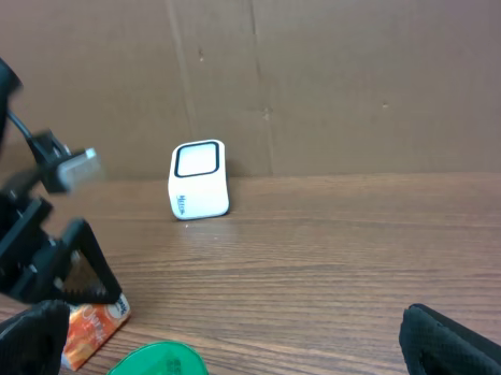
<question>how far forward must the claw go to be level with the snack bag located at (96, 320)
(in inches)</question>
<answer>7.0 in</answer>
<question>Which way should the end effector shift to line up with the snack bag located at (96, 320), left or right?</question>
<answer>left</answer>
